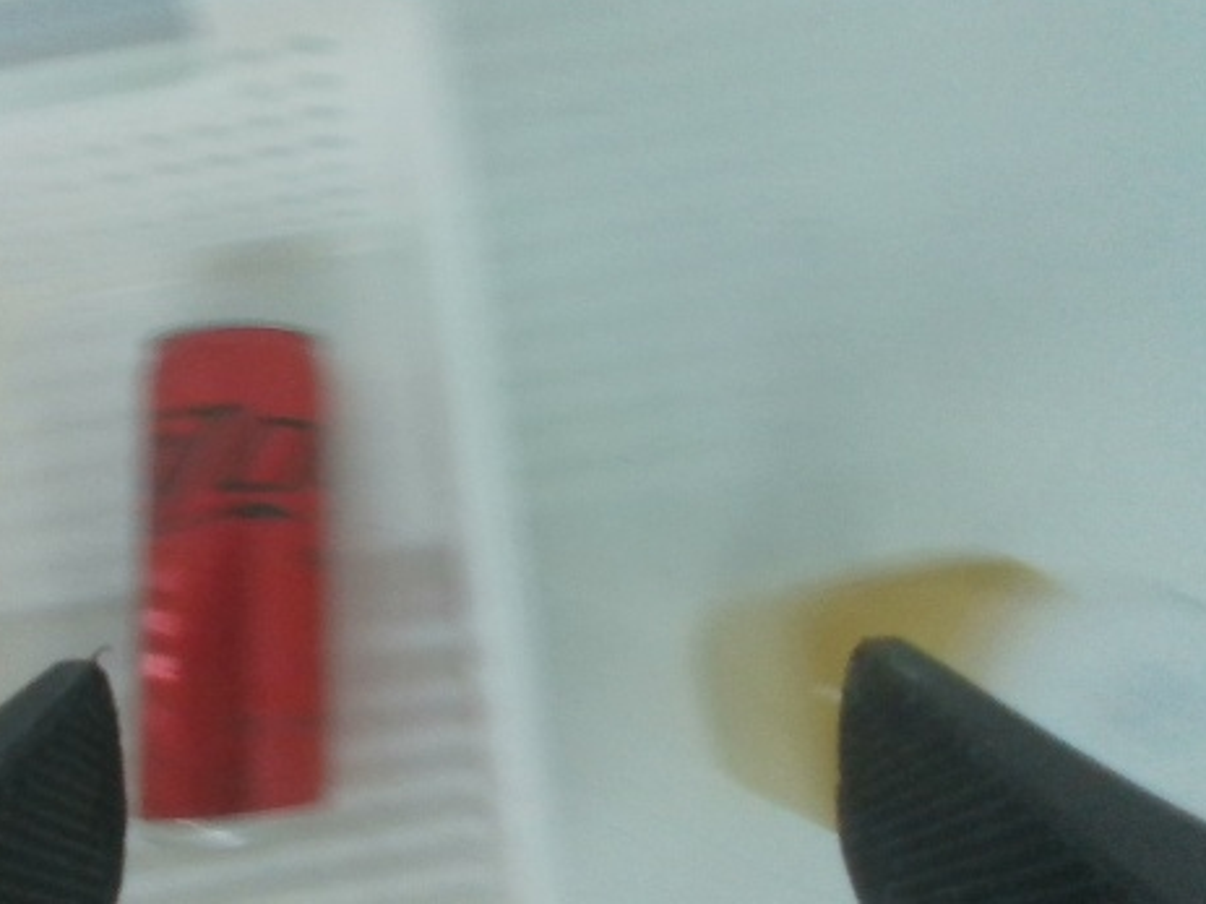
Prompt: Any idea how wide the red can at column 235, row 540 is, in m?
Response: 0.05 meters

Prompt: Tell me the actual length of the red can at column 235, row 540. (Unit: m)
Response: 0.13 meters

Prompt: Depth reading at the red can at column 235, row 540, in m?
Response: 0.32 meters

